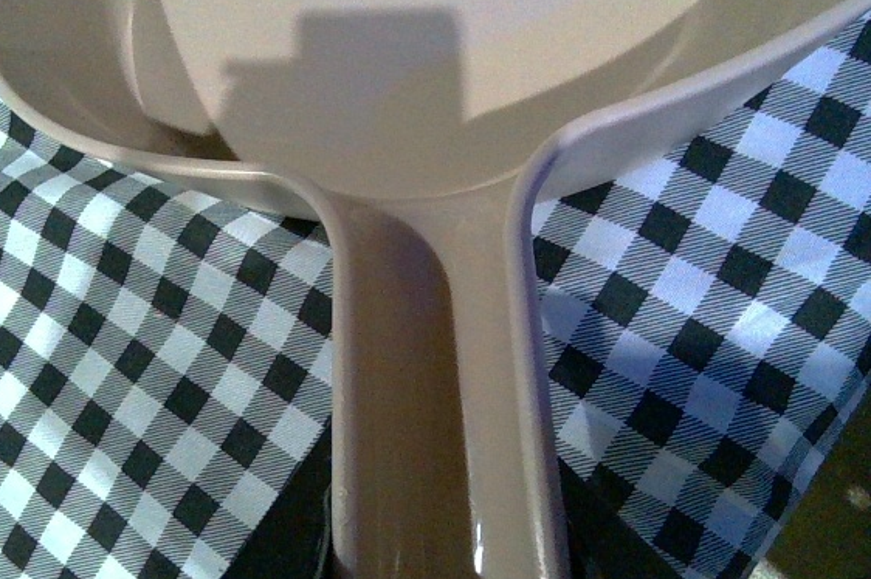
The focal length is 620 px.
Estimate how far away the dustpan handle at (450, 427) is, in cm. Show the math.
Physical span: about 2.7 cm
Opposite edges: (333, 429), (549, 426)
Span in the image = sqrt((549 - 333)^2 + (429 - 426)^2) = 216 px
Distance from the camera = focal length * physical span / span in the image = 620 * 2.7 / 216 = 7.8 cm
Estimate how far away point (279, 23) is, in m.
0.18
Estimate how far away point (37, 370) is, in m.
0.18
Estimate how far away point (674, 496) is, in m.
0.14
